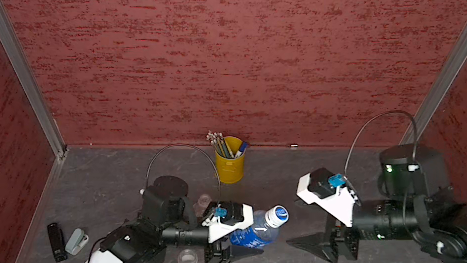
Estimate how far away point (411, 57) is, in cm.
101.0
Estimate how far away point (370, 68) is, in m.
1.035
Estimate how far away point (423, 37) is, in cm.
96.2
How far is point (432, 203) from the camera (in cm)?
43.7
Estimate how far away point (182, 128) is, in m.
1.201
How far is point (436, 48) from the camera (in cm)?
98.8
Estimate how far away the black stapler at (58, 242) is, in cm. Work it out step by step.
Endpoints: (53, 222), (62, 261)
Physical span ≈ 11.2 cm
Apparent span = sqrt((62 - 53)^2 + (261 - 222)^2) = 40 px
Focal length ≈ 360 px
Depth = focal length * physical span / apparent span = 360 * 11.2 / 40 = 100.8 cm
